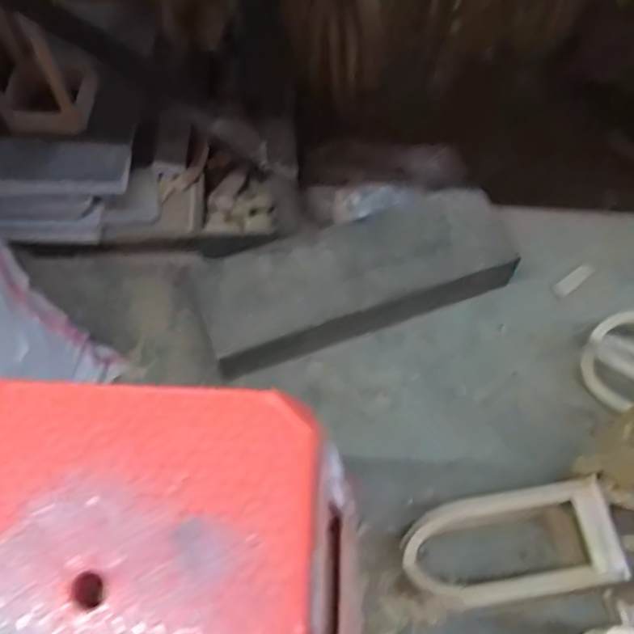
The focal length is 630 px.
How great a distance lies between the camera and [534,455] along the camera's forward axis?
926mm

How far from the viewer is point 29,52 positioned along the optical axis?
990 millimetres

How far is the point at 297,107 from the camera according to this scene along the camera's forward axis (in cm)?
127.5

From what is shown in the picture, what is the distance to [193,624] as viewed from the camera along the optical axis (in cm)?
39.3

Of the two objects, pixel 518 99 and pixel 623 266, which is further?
pixel 518 99

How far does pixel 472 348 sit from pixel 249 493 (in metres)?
0.654

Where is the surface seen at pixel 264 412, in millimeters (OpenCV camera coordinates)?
(-38, 69, 450)

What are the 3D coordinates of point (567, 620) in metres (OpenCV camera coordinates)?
(0.332, 0.403, 0.832)

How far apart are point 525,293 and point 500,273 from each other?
7.6 centimetres

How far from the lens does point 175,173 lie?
1070mm

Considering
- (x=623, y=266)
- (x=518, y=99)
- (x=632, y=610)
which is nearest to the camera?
(x=632, y=610)

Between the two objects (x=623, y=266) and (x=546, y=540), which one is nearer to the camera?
(x=546, y=540)

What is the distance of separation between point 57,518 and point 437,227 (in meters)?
0.752

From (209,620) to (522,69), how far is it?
4.185 feet

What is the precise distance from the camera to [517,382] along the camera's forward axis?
0.983 metres

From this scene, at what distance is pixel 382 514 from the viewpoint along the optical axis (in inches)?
35.89

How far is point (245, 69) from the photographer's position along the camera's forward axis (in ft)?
3.943

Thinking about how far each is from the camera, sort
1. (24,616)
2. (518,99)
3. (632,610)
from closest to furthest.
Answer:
(24,616)
(632,610)
(518,99)

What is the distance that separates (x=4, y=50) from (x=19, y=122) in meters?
0.137

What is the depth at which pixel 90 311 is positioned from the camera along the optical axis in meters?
1.042

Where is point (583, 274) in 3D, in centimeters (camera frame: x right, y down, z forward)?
(45.2, -7.2, 106.2)

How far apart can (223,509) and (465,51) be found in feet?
4.003

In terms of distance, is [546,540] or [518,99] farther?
[518,99]
